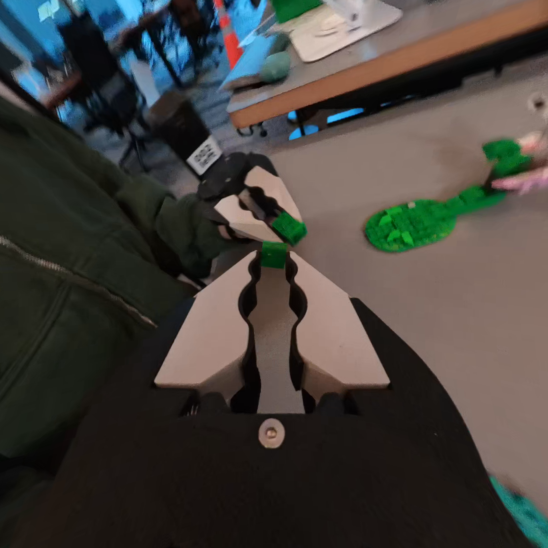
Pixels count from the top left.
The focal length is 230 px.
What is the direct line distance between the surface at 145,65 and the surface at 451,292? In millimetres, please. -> 3558 mm.
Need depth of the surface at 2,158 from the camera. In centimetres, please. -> 23.7 cm.
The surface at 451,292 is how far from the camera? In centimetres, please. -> 22.6 cm.
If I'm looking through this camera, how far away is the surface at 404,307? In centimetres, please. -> 23.5 cm.
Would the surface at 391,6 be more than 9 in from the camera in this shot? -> Yes.
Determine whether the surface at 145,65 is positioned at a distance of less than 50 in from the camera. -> No.
